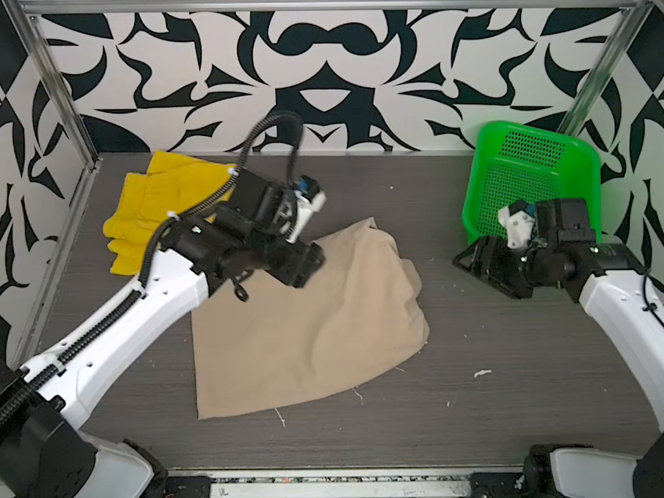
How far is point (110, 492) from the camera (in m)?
0.59
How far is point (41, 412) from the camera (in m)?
0.40
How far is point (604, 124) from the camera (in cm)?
110.6
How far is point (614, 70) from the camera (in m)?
1.07
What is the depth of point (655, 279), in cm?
94.5
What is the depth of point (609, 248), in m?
0.60
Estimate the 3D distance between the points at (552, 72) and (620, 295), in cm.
74.5
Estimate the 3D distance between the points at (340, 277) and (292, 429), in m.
0.27
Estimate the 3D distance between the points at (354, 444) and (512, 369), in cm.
31.9
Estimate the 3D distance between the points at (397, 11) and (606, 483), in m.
0.85
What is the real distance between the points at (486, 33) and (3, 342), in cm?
115.5
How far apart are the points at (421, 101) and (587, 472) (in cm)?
82.7
